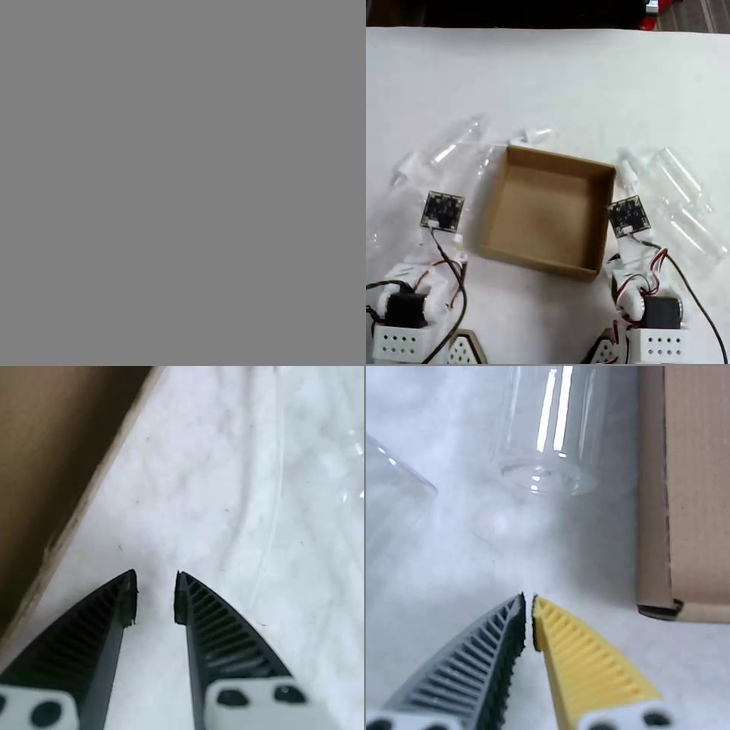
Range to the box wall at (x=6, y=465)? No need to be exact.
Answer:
roughly 14 centimeters
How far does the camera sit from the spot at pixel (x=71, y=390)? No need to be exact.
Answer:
roughly 14 centimeters
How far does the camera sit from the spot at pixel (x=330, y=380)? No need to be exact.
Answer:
roughly 17 centimeters
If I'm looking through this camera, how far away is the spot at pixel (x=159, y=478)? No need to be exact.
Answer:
roughly 16 centimeters
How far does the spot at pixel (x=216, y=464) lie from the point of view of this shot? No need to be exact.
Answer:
roughly 17 centimeters
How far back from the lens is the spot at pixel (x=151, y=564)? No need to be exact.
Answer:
roughly 16 centimeters
